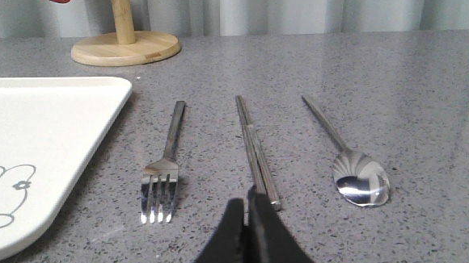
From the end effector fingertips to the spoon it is 6.6 inches.
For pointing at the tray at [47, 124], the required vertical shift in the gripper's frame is down.
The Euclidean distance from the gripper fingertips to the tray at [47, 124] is 12.1 inches.
